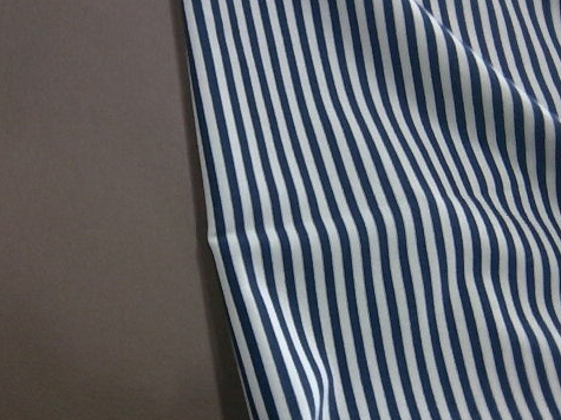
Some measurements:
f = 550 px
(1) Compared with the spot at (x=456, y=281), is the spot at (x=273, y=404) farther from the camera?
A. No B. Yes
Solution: A
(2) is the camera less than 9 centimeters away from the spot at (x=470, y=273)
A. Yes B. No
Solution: B
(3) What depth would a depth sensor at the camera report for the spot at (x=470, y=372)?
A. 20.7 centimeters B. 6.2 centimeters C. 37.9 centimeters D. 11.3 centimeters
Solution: A
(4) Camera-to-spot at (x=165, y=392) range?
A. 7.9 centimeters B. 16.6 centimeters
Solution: B
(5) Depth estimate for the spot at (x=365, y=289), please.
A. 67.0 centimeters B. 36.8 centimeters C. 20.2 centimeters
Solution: C
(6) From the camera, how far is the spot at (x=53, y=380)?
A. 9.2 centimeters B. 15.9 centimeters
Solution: B
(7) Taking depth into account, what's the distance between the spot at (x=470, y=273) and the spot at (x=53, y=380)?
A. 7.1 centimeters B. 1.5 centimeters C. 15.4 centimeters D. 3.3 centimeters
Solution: C
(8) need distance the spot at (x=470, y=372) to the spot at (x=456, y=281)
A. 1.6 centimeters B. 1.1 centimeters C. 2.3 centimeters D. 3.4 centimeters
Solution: D
